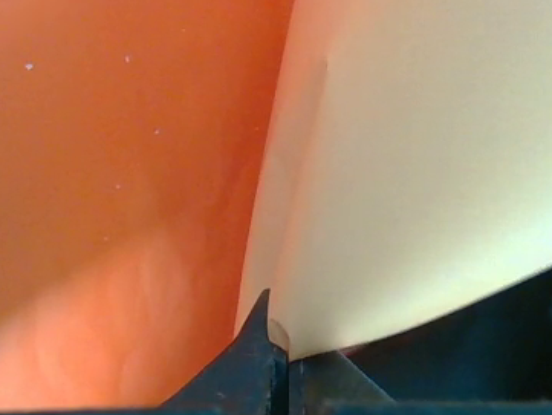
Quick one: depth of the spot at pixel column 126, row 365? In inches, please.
8.5 inches

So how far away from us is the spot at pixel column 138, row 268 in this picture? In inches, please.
8.4 inches

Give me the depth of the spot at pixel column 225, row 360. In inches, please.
3.9 inches

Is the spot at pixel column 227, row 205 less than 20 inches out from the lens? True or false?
True

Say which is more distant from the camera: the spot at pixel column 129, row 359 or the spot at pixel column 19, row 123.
The spot at pixel column 129, row 359

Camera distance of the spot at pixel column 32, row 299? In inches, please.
7.4 inches

